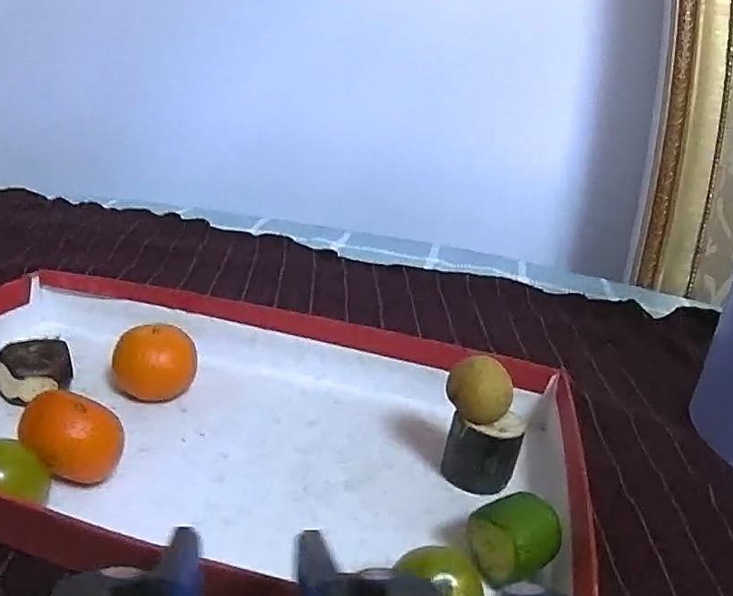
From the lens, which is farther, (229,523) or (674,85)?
(674,85)

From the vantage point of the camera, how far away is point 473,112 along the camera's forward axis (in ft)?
2.819

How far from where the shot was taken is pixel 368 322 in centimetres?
45.8

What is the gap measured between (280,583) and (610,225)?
0.773m

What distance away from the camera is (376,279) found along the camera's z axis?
0.540 metres

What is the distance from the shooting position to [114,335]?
373 mm

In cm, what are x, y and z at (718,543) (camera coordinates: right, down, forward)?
(16.8, 10.6, 26.8)

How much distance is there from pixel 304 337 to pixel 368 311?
0.406ft

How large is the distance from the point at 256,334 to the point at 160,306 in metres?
0.059

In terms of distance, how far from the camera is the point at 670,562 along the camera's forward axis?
253 millimetres

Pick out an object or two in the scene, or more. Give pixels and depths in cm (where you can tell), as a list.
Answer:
- longan (478,385): 27.0 cm
- green fruit (440,574)
- upright cane stub (481,456): 27.3 cm

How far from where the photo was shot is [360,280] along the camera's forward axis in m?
0.536

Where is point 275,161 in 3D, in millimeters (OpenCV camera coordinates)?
(-127, -199, 957)

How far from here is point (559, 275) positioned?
66.1 centimetres

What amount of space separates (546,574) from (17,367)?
25.1 cm

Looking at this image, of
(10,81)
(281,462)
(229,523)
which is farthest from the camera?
(10,81)

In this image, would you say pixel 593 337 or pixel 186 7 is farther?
pixel 186 7

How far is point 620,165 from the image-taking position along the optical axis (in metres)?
0.818
